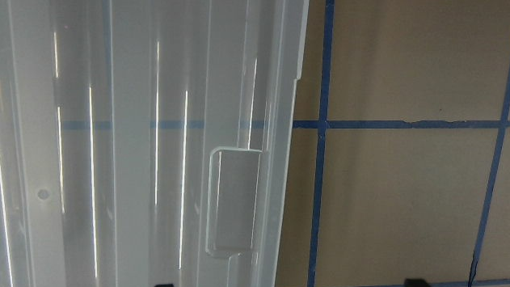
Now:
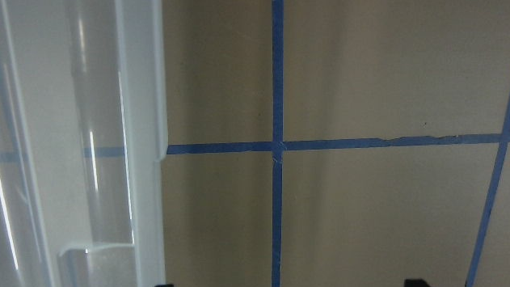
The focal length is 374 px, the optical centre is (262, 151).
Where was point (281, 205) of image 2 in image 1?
[322, 176]
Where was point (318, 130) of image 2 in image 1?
[356, 112]
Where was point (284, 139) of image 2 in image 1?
[327, 118]
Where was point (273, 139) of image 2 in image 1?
[319, 118]
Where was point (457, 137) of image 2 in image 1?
[465, 122]
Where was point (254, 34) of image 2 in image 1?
[309, 32]
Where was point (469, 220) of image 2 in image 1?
[476, 195]
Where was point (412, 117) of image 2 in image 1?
[430, 104]
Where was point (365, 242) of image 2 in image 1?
[390, 212]
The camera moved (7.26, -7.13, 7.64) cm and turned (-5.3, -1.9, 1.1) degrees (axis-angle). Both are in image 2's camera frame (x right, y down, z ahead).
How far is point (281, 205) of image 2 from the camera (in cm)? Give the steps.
In image 1: (322, 176)
Lens distortion: small
Corrected for the turn = (322, 176) rotated by (5.3, 1.9, -1.1) degrees = (335, 140)
Parallax in y = 140 - 205 = -65 px
Pixels from centre = 140 - 151 = -11 px
Depth = (focal length * move down - pixels from centre * move ahead) / parallax = (374 * (-7.13) - (-11) * 7.64) / (-65) = (-2666.62 - (-84.04)) / (-65) = -2582.58 / (-65) = 39.7 cm
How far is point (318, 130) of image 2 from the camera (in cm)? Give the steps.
In image 1: (356, 112)
Lens distortion: small
Corrected for the turn = (356, 112) rotated by (5.3, 1.9, -1.1) degrees = (370, 74)
Parallax in y = 74 - 130 = -56 px
Pixels from centre = 74 - 151 = -77 px
Depth = (focal length * move down - pixels from centre * move ahead) / parallax = (374 * (-7.13) - (-77) * 7.64) / (-56) = (-2666.62 - (-588.28)) / (-56) = -2078.34 / (-56) = 37.1 cm
